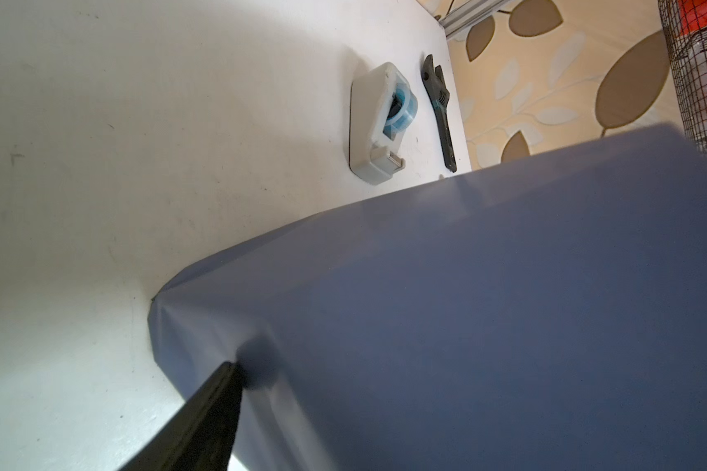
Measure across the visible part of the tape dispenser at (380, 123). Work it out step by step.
True span ~ 6.6 cm
Opposite edges: (349, 122), (410, 125)
Span in the image = sqrt((410 - 349)**2 + (125 - 122)**2) = 61 px
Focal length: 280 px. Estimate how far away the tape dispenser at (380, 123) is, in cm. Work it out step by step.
Distance from the camera = focal length * true span / span in the image = 280 * 6.6 / 61 = 30.3 cm
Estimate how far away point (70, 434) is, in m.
0.13
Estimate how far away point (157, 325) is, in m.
0.15
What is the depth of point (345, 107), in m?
0.31
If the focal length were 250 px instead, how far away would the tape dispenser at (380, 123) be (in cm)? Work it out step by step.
Distance from the camera = focal length * true span / span in the image = 250 * 6.6 / 61 = 27.0 cm
